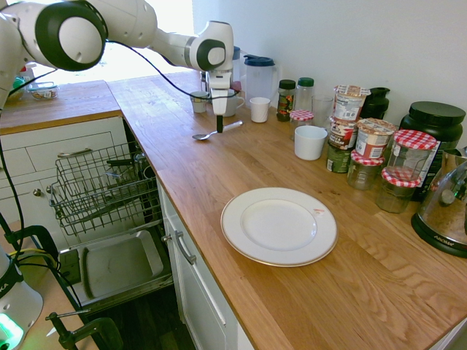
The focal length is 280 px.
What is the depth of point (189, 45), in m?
0.77
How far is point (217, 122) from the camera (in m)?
0.98
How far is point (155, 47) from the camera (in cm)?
76.6
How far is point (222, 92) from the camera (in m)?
0.85
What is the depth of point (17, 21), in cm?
44.6
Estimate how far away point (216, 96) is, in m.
0.85
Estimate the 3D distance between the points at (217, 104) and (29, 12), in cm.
50.4
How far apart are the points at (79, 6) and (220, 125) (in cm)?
58.6
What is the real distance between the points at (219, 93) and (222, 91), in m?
0.01
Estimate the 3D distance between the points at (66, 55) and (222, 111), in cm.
48.3
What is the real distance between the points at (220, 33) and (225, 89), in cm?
15.4
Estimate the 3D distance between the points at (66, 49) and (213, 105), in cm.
46.6
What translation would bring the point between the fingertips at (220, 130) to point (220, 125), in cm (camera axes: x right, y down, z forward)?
0.4, -1.2, -2.4
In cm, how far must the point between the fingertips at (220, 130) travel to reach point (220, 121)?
4.4
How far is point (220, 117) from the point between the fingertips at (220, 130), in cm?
6.1
